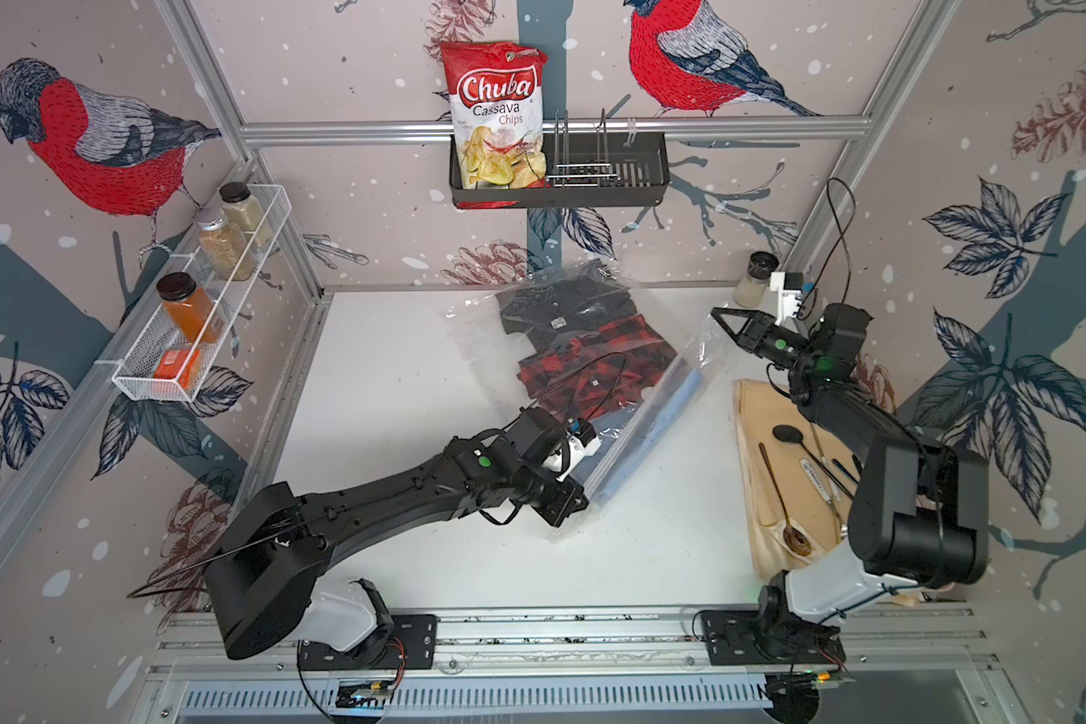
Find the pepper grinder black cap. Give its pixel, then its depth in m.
(761, 265), 1.123 m
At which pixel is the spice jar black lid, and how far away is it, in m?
(233, 192), 0.815 m
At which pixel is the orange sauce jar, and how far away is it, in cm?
(186, 303), 67.2 cm
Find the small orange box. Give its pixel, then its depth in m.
(173, 365), 0.679 m
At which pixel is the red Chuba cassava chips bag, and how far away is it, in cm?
(495, 90), 83.0 cm
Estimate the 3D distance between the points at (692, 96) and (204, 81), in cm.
88.2
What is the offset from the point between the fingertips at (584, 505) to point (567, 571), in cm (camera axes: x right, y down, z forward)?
-2.3, 12.7, 4.4
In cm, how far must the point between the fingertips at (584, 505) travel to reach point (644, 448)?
14.2
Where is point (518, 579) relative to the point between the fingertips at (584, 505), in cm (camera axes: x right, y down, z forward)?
-10.4, 13.5, 3.4
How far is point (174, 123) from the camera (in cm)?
81.3
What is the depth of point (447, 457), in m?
0.579
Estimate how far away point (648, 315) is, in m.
1.149
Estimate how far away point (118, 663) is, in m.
0.682
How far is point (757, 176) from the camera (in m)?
1.088
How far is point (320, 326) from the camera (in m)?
1.186
